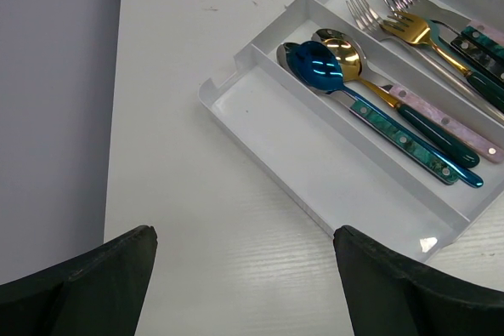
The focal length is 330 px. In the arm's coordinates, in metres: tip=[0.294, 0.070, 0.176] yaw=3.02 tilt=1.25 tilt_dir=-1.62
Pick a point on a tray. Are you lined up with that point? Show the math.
Tray: at (336, 168)
Spot straight below the gripper: (286, 272)
Offset right in the image ≈ 0.052 m
Offset up in the image ≈ 0.095 m
Image right, in the arm's axes = (cos(yaw), sin(yaw)) = (cos(3.02), sin(3.02)) = (-0.993, 0.121)
Image up, in the arm's axes = (-sin(yaw), cos(yaw)) = (-0.121, -0.993)
Move = offset right · image right + offset up · image up = 0.052 · (-0.993, 0.121) + 0.095 · (-0.121, -0.993) = (-0.063, -0.088) m
Target = tip + move = (0.294, 0.070) + (-0.063, -0.088) = (0.231, -0.018) m
Distance to move = √((-0.063)² + (-0.088)²) = 0.108 m
Lined up (within 0.02 m)? 0.108 ≥ 0.02, so no
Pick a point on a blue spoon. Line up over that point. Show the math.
Blue spoon: at (313, 63)
Spot straight below the gripper: (286, 272)
Offset right in the image ≈ 0.037 m
Offset up in the image ≈ 0.189 m
Image right, in the arm's axes = (cos(yaw), sin(yaw)) = (cos(3.02), sin(3.02)) = (-0.993, 0.121)
Image up, in the arm's axes = (-sin(yaw), cos(yaw)) = (-0.121, -0.993)
Move = offset right · image right + offset up · image up = 0.037 · (-0.993, 0.121) + 0.189 · (-0.121, -0.993) = (-0.060, -0.183) m
Target = tip + move = (0.294, 0.070) + (-0.060, -0.183) = (0.234, -0.113) m
Distance to move = √((-0.060)² + (-0.183)²) = 0.193 m
Lined up to begin with (within 0.02 m)? 0.193 ≥ 0.02, so no
